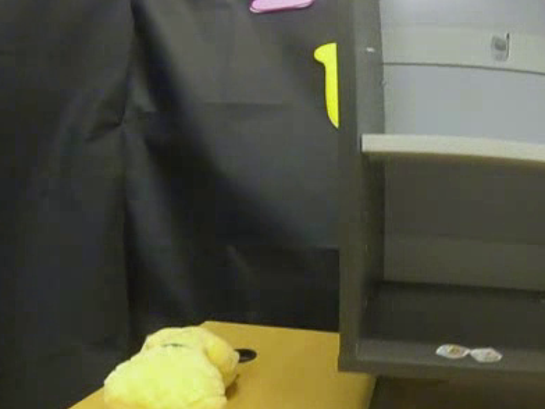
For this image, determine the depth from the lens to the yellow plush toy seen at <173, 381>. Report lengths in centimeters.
40.6 centimeters
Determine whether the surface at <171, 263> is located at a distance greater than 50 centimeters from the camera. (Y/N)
Y
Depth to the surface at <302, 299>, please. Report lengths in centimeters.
87.5 centimeters
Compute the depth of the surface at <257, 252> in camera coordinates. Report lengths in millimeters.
912 millimeters
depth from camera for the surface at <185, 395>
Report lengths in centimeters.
39.7 centimeters
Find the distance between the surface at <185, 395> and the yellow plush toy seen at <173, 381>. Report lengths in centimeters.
2.1 centimeters
